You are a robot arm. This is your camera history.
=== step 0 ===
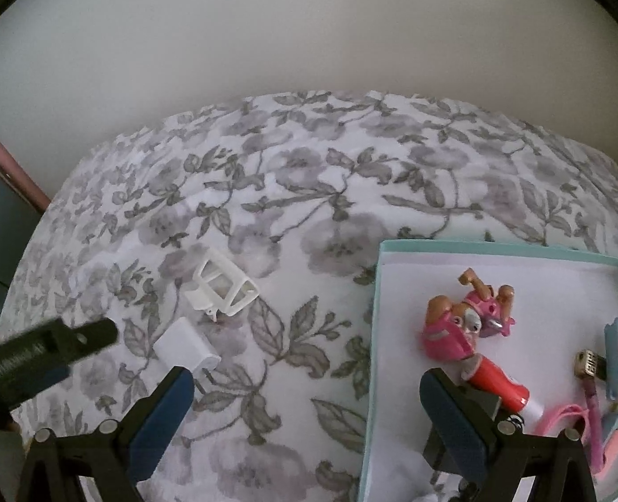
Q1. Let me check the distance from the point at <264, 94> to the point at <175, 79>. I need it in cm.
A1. around 20.0 cm

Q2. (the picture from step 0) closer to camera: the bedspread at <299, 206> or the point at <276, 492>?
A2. the point at <276, 492>

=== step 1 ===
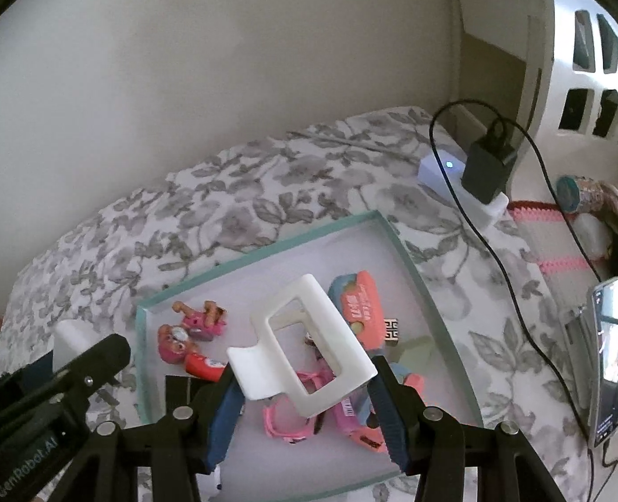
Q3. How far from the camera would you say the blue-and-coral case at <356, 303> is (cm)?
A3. around 21.0 cm

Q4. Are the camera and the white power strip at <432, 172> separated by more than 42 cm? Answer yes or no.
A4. no

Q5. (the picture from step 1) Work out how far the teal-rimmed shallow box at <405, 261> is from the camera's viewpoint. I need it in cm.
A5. around 24.5 cm

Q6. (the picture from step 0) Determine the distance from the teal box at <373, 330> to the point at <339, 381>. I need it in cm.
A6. around 4.7 cm

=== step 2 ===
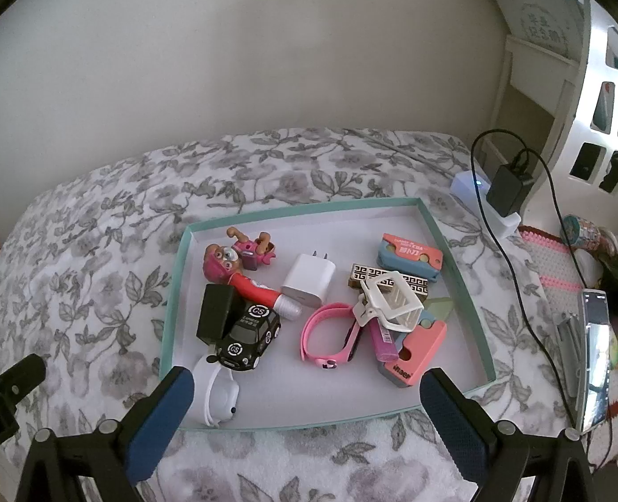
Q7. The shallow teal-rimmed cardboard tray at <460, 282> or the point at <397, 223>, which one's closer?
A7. the shallow teal-rimmed cardboard tray at <460, 282>

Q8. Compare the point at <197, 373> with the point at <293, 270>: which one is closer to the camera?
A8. the point at <197, 373>

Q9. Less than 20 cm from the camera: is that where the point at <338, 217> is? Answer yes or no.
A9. no

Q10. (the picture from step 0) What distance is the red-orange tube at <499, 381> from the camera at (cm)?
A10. around 12.4 cm

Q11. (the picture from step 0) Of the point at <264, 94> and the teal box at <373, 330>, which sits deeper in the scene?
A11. the point at <264, 94>

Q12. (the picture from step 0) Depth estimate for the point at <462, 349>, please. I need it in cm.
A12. around 13.6 cm

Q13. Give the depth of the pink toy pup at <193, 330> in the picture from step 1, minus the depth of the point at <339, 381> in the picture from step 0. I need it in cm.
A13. 6.5 cm

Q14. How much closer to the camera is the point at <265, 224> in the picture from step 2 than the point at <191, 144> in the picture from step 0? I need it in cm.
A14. 5.3 cm

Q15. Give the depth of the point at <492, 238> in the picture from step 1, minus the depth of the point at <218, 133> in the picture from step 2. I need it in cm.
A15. -29.9 cm

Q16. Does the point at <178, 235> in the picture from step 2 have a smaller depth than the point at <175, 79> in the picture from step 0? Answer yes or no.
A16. yes

